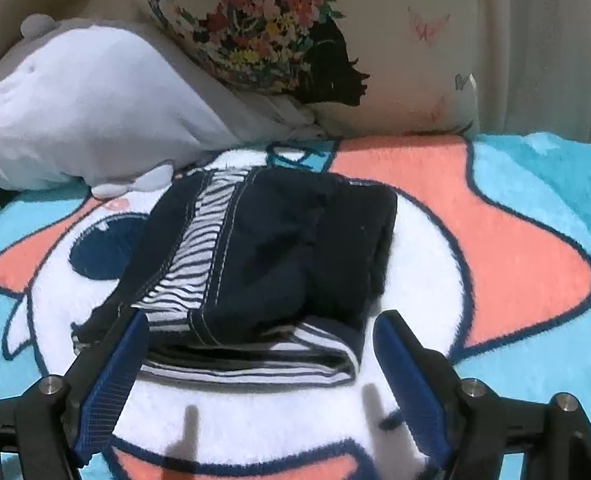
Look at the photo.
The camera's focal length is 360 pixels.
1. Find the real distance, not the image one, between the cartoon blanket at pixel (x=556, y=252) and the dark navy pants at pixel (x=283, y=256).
I'd say 196 mm.
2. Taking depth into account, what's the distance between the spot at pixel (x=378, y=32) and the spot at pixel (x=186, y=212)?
Best guess: 212 mm.
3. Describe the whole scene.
A dark folded garment with black-and-white stripes lies on a colourful blanket printed with bold shapes in orange, white and blue. Behind it are a pale grey plush-looking item and a light cushion printed with a figure wearing colourful flowers. Two gripper fingers with blue inner pads reach in from the lower left and lower right.
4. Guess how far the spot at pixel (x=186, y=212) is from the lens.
The spot at pixel (x=186, y=212) sits about 233 mm away.
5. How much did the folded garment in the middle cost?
I can't tell what the garment cost from a photo.
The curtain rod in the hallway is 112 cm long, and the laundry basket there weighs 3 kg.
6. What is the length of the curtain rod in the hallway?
The curtain rod in the hallway is 112 cm long.
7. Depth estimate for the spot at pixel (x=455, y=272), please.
Depth: 212 mm.
